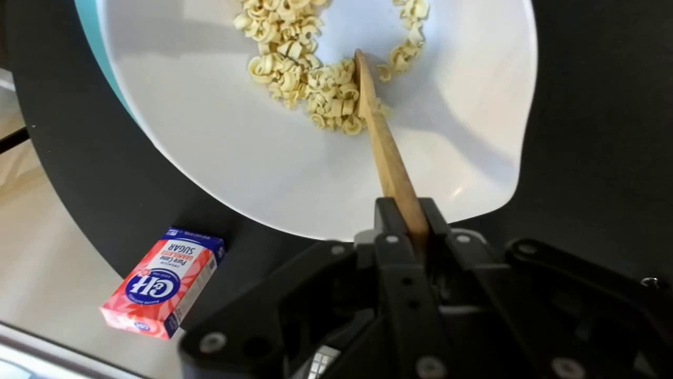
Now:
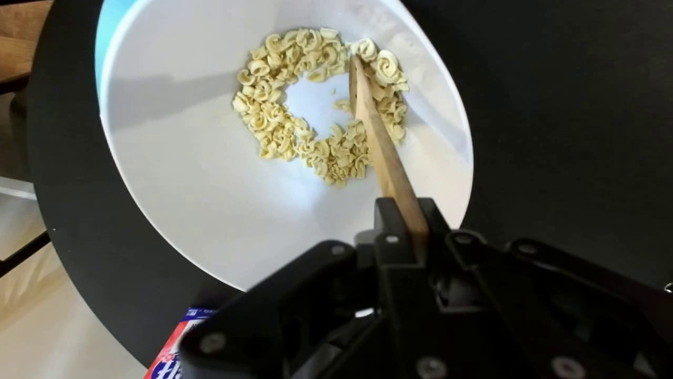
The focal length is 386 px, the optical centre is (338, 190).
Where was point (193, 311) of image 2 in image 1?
[174, 232]
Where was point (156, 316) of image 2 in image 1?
[137, 230]
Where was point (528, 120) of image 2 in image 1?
[554, 89]
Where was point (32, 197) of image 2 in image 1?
[11, 87]
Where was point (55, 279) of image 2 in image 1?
[34, 177]
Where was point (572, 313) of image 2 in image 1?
on the gripper
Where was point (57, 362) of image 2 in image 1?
[32, 259]
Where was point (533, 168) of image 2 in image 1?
[546, 141]
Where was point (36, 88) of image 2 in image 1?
out of view
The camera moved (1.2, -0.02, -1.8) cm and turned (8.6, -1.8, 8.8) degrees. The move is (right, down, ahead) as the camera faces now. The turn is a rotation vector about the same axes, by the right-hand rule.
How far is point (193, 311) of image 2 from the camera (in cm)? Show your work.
Same point in image 1: (174, 232)
Lens distortion: small
Corrected for the turn = (174, 232) rotated by (-8.6, 1.8, -8.8) degrees = (196, 315)
Shift in y = 315 - 311 = 4 px, too small to triangulate
Estimated depth ≈ 64.7 cm
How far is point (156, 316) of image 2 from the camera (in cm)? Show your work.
Same point in image 1: (137, 230)
Lens distortion: small
Corrected for the turn = (137, 230) rotated by (-8.6, 1.8, -8.8) degrees = (159, 319)
Shift in x = 159 - 156 = 3 px, too small to triangulate
Estimated depth ≈ 69.6 cm
